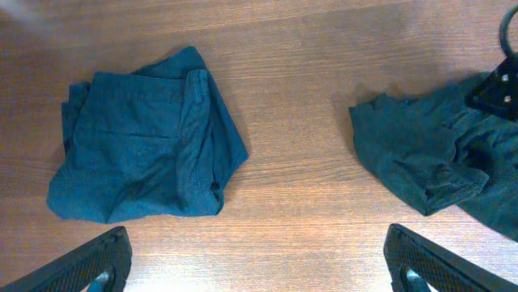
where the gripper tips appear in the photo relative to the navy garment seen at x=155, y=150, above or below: below
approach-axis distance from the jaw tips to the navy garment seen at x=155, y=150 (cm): 29.5
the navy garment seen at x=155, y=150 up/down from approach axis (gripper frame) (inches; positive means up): -4.5
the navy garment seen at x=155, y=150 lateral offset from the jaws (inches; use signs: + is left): 6.4
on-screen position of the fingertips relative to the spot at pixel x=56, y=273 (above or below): above
